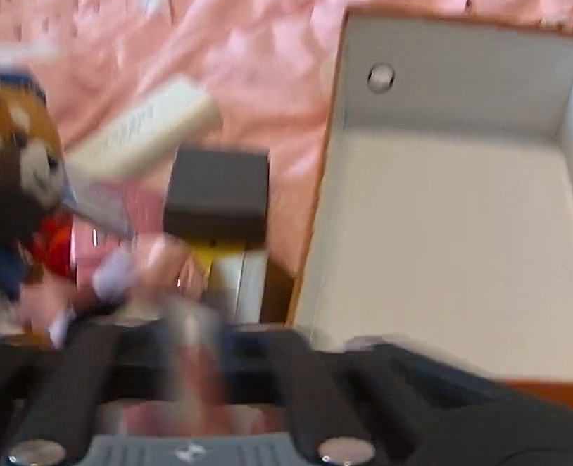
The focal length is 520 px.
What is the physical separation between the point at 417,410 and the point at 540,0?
0.655 m

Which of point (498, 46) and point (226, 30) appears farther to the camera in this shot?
point (226, 30)

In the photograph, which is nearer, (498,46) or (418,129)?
(498,46)

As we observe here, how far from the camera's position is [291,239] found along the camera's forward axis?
1.274 ft

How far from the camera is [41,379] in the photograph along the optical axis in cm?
7.5

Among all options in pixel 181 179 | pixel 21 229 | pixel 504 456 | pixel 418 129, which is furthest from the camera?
pixel 418 129

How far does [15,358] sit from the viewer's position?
77 millimetres

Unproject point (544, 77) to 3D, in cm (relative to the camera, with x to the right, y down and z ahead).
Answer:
(22.8, -12.5, 40.4)

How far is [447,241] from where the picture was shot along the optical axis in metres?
0.392

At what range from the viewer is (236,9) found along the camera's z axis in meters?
0.558

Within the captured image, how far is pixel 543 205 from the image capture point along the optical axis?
40.5cm

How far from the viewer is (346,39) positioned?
410 mm

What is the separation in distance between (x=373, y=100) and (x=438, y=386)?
16.09 inches

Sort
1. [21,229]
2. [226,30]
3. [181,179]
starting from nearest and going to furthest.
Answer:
[21,229], [181,179], [226,30]

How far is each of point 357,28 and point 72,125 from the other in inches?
10.73

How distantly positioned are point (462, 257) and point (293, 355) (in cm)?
32.2

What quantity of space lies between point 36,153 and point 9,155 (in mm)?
12

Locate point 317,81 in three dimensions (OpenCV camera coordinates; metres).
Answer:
(0.030, -0.137, 0.470)

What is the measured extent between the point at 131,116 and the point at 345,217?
0.204 meters

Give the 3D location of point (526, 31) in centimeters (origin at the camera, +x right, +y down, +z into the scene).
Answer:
(20.1, -15.4, 37.4)

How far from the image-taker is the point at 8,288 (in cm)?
16.8

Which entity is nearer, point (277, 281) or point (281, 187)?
point (277, 281)

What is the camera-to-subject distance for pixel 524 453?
60 mm
